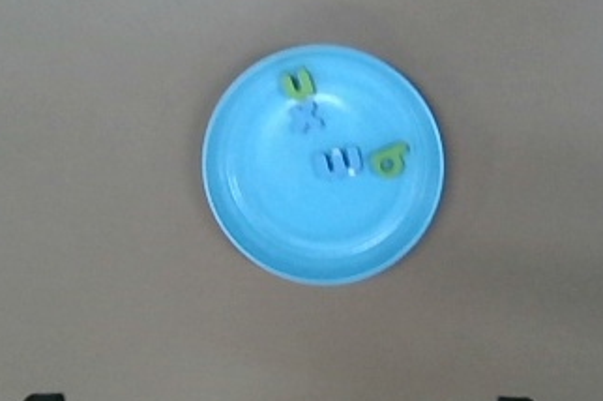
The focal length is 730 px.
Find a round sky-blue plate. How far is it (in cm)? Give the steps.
Pixel: (283, 231)
Endpoints: (203, 164), (444, 164)
Size in the image = 444 − 203 = 241 px
Real size ≈ 20.1 cm
Distance from the camera = focal length × real size ÷ size in the image = 730 × 20.1 ÷ 241 = 60.9 cm
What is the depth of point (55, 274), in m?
0.659
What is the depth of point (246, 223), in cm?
62.5
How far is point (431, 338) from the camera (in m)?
0.646
